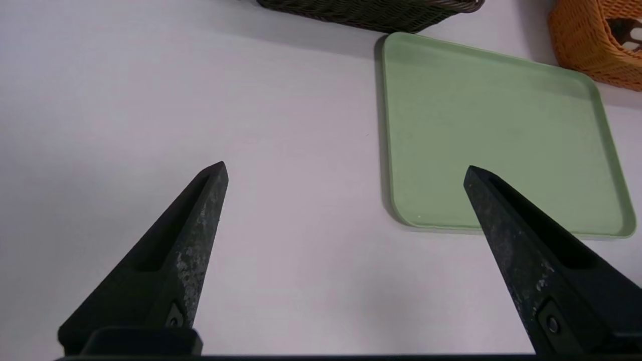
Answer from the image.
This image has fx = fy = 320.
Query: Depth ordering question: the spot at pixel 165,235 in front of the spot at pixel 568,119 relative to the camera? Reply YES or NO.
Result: YES
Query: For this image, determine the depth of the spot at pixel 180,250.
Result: 3.2 inches.
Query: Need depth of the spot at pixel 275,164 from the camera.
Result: Estimated at 13.6 inches.
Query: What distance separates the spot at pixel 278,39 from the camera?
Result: The spot at pixel 278,39 sits about 15.5 inches away.
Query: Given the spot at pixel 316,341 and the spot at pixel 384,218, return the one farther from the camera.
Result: Farther: the spot at pixel 384,218
